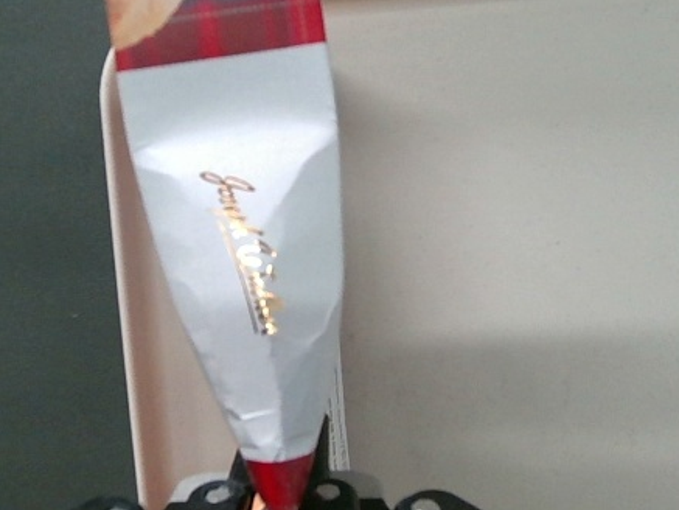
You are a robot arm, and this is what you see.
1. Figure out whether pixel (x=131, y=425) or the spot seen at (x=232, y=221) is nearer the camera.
spot seen at (x=232, y=221)
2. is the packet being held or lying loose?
it's being held by its red end in the black gripper.
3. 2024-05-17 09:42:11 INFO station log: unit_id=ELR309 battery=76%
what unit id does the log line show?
ELR309
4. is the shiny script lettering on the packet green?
no, the script lettering is gold.
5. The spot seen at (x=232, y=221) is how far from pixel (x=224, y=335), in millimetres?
20
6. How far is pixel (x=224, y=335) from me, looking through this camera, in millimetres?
108
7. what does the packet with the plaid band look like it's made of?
thin plastic or foil wrapper
